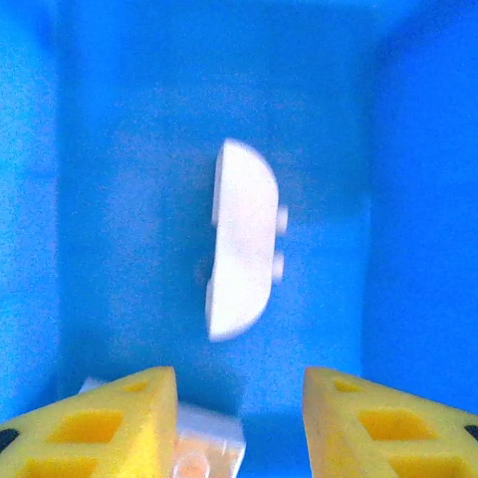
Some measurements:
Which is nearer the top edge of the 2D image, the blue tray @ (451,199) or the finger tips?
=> The blue tray @ (451,199) is nearer the top of the 2D image than the finger tips.
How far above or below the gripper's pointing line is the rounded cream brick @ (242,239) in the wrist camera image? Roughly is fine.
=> Estimate: 17 millimeters up.
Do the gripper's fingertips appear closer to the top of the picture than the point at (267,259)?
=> No.
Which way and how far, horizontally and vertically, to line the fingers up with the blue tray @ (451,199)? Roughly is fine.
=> The move is 66 millimeters right and 31 millimeters up.
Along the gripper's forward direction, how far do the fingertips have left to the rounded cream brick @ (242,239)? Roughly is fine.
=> 46 millimeters in the pointing direction.
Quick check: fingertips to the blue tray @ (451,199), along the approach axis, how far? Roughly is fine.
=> Still 45 millimeters.
